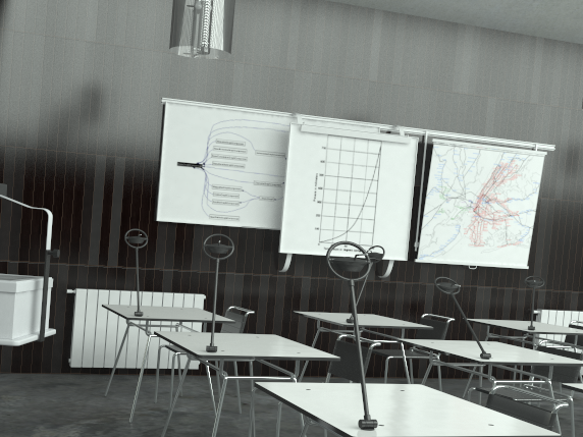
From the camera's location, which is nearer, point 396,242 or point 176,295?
point 176,295

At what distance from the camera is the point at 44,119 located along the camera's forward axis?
7.03 m

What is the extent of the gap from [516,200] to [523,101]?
0.95 metres

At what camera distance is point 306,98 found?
783 cm

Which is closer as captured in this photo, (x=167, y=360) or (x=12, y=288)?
(x=12, y=288)

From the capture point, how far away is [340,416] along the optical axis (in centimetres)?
277

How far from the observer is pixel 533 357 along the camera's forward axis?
15.9ft

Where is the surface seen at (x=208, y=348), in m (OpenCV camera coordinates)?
(-0.38, 0.59, 4.07)

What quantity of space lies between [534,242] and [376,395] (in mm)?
5842

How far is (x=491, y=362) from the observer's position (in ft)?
14.7

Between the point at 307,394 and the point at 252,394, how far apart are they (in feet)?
5.36

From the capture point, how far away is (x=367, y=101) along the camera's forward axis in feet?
26.4

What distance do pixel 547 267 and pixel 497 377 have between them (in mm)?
1167

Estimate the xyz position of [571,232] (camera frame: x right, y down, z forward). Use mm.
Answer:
(2708, 143, 8827)

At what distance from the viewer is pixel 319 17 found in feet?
25.9

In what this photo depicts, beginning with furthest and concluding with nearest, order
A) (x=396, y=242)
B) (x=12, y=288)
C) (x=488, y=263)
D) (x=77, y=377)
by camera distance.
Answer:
(x=488, y=263)
(x=396, y=242)
(x=77, y=377)
(x=12, y=288)

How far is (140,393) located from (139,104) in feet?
7.68

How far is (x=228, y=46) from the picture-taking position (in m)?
5.32

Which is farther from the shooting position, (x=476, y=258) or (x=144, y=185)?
(x=476, y=258)

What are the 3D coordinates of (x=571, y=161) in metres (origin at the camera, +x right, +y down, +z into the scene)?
(2.69, -0.54, 8.82)

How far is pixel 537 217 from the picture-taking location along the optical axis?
28.5 ft

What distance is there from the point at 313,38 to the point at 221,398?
14.7 ft

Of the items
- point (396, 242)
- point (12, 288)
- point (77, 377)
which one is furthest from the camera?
point (396, 242)
